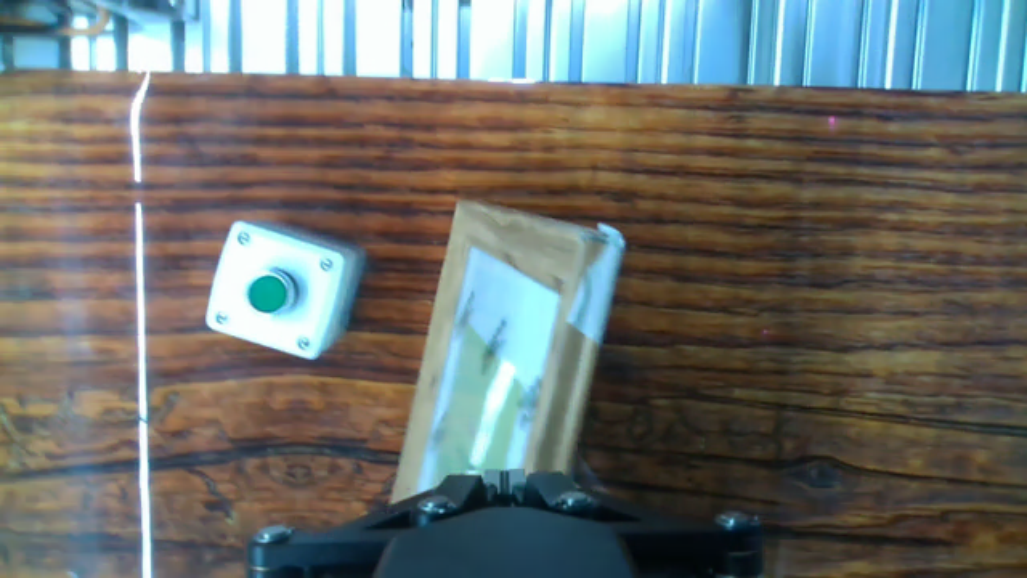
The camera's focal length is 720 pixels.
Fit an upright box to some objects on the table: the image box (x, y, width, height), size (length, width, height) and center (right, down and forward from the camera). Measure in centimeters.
1. white push button box: [205, 222, 159, 138]; [7.9, 7.4, 8.6]; [-14.3, -0.4, 47.8] cm

